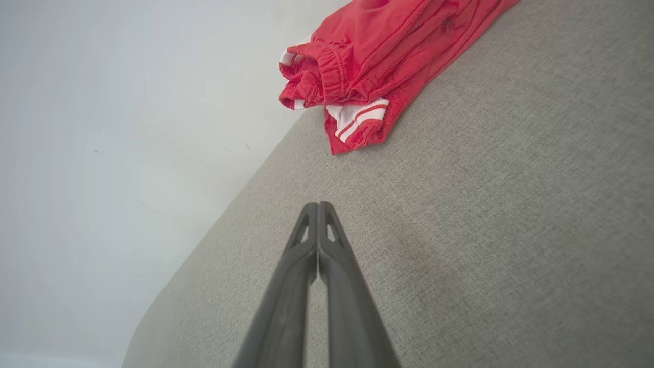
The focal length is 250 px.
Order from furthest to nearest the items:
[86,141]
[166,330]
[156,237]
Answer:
[156,237], [86,141], [166,330]

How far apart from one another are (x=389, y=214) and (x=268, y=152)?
466 mm

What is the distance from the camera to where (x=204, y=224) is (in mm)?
662

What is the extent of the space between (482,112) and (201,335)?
1.231ft

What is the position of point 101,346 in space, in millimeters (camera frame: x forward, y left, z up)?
(832, 793, -504)

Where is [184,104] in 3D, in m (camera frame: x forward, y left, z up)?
(0.503, 0.293, 0.200)

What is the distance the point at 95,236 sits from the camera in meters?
0.612

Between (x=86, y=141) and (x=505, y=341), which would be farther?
(x=86, y=141)

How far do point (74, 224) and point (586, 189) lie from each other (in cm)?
87.8

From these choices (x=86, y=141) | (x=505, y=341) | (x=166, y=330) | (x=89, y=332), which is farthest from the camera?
(x=89, y=332)

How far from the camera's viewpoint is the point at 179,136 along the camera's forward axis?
0.534 m

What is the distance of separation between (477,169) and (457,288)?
0.250 ft

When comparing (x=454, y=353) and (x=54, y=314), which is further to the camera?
(x=54, y=314)

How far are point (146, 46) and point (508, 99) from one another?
1.864 feet

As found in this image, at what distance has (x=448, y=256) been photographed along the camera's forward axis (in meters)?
0.149

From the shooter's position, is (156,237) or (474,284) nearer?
(474,284)

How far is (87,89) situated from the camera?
0.451m

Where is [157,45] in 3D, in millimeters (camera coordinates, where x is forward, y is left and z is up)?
(442, 310, 286)

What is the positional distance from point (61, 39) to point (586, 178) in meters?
0.708

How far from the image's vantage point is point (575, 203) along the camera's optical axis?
11.7cm

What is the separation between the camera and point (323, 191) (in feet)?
0.868

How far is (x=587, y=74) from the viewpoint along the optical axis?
0.137m

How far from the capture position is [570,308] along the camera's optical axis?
10.4 cm
